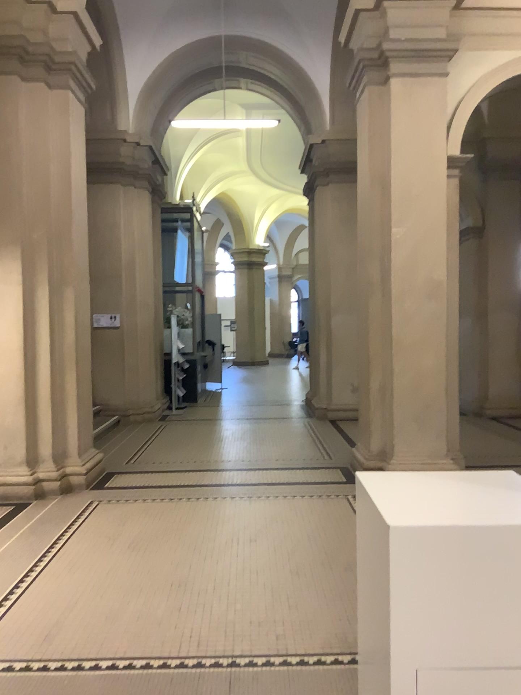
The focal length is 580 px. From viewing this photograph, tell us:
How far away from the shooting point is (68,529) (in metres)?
4.48

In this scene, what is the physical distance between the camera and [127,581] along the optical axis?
11.8 ft

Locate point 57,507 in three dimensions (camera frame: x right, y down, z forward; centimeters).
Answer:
(-175, 145, 500)

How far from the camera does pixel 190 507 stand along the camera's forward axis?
4.98 metres

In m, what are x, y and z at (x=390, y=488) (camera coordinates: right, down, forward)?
(0.45, 0.51, 1.97)

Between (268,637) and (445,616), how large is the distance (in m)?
1.55

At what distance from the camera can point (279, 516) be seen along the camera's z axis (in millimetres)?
4695

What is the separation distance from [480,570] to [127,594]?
242 cm

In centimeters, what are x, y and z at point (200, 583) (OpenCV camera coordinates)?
(-36, 150, 354)

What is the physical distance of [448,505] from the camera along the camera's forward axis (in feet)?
6.00

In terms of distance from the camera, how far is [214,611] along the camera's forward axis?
321cm

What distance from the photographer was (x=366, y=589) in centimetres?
203

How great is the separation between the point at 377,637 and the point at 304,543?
222 centimetres

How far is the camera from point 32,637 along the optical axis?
115 inches

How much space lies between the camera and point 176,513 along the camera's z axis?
4.85 metres
